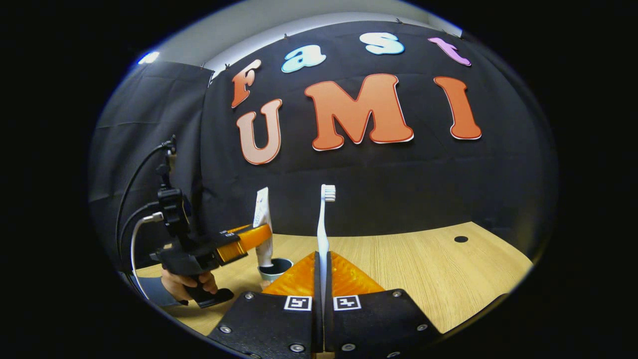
Question: Of the two, the spot at (381,173) and the spot at (208,139), which one is farther back?
[A] the spot at (208,139)
[B] the spot at (381,173)
Answer: A

Question: What's the 3D distance the spot at (288,89) to the spot at (314,203)?
[A] 760 mm
[B] 529 mm
Answer: B

Question: What's the distance to the spot at (361,80) from the camera position?
[A] 299 mm
[B] 426 mm
Answer: B

Question: Estimate depth: the spot at (314,203).
[A] 138 mm
[B] 66 mm
[C] 598 mm
[D] 287 mm
Answer: C

Question: What depth does the camera see the spot at (407,184) at?
[A] 201 mm
[B] 304 mm
[C] 695 mm
[D] 460 mm
Answer: D

Question: Along the viewing direction, how far away is the spot at (288,89)?
[A] 534 mm
[B] 1079 mm
Answer: A

Question: The spot at (363,119) — depth?
[A] 939 mm
[B] 1936 mm
[C] 456 mm
[D] 3991 mm
Answer: C

